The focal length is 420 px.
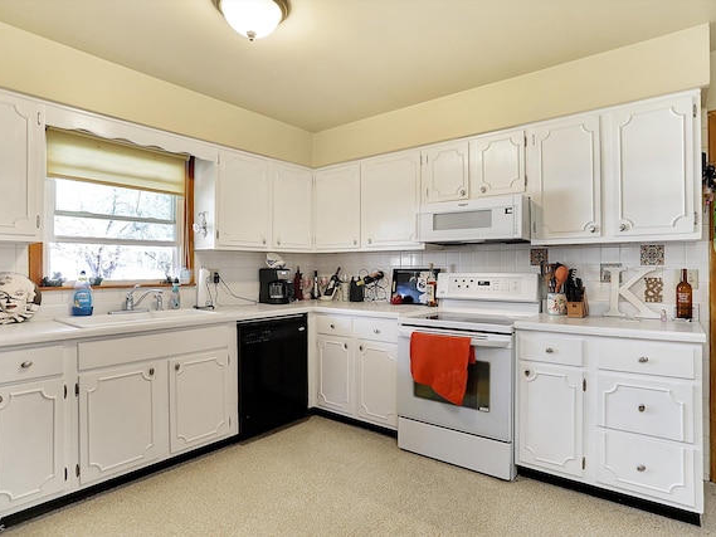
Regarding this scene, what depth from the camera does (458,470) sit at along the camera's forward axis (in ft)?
8.33

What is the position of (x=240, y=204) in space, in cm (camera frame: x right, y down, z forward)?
(-91, -50, 332)

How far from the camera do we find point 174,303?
3.12 metres

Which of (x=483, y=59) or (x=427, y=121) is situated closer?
(x=483, y=59)

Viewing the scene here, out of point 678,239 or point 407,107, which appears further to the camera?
point 407,107

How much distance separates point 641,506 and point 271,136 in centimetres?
346

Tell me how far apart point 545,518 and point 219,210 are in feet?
9.15

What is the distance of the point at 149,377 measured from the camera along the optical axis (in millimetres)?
2448

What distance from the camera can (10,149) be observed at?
2.23 meters

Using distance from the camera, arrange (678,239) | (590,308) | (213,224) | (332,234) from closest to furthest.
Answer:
1. (678,239)
2. (590,308)
3. (213,224)
4. (332,234)

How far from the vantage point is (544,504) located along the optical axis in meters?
2.16

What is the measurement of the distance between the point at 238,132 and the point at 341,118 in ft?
2.79

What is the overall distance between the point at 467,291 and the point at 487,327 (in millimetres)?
720

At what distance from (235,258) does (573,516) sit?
9.53 ft

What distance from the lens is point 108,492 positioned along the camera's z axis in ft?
7.58

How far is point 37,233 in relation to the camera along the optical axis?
91.6 inches

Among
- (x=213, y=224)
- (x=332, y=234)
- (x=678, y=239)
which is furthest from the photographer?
(x=332, y=234)

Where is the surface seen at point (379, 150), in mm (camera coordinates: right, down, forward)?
(176, -963, 3444)

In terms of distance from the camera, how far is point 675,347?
6.54ft

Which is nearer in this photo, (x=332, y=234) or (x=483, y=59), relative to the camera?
(x=483, y=59)

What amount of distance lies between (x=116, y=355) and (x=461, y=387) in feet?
6.31

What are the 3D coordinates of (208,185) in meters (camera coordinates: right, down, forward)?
(-1.12, -0.63, 3.21)

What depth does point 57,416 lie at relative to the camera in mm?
2105
